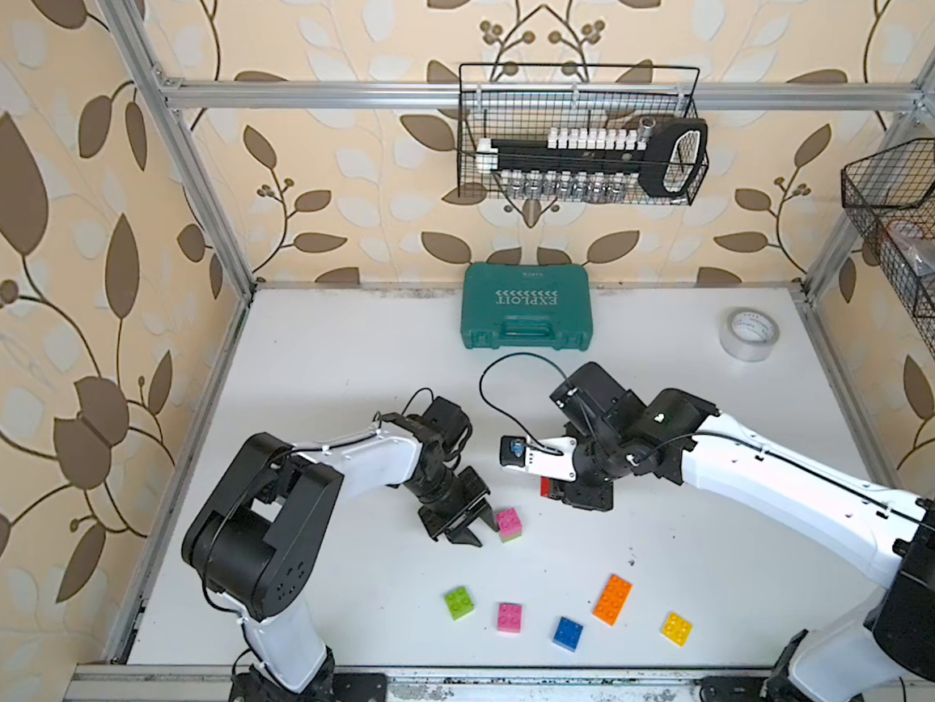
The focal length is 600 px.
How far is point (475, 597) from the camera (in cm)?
84.6
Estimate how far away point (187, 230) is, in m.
1.061
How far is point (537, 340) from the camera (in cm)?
111.5
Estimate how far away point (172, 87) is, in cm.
91.5
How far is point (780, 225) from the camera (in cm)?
114.6
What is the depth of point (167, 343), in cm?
99.7
